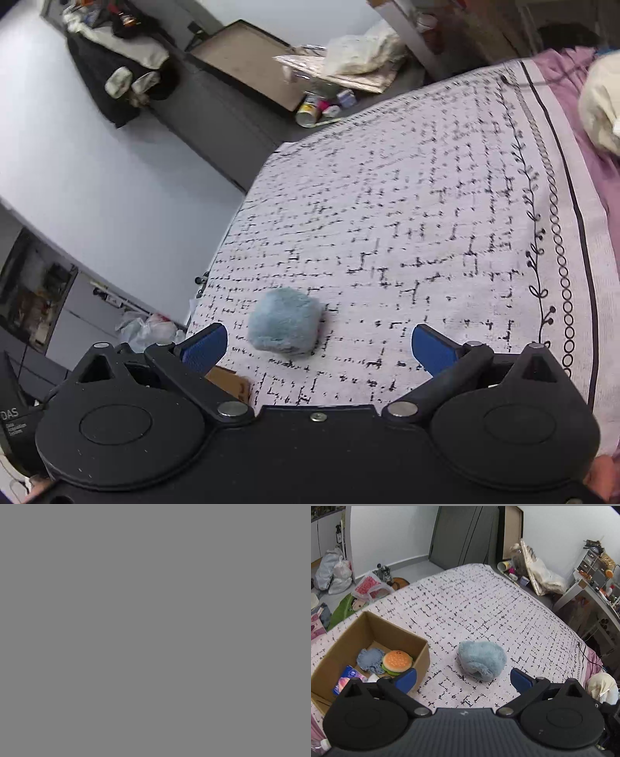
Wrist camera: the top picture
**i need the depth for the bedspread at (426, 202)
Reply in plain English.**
Somewhere near 33.5 centimetres.

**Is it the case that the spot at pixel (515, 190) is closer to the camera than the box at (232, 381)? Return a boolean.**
true

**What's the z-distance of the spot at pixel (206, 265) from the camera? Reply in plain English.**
I'd say 160.3 centimetres.

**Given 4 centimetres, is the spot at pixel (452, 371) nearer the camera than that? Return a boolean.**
false

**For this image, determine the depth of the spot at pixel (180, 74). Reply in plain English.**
About 109.6 centimetres from the camera.

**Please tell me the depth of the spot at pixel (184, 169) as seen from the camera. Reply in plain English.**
Roughly 152.6 centimetres from the viewpoint.

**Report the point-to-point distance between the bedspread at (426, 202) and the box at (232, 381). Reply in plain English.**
Close to 34.3 centimetres.

